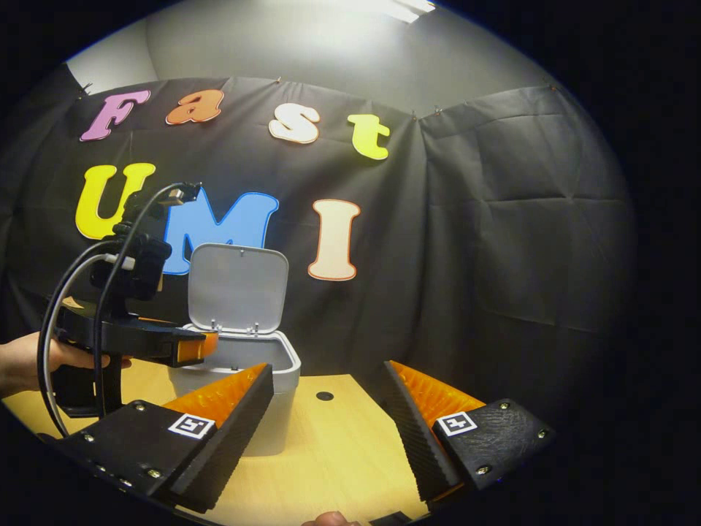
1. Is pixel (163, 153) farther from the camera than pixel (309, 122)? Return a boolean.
false
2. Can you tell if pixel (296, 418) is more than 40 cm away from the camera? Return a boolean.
true
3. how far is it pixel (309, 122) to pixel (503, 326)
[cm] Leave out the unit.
101.9
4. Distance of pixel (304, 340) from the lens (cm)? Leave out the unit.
70.8
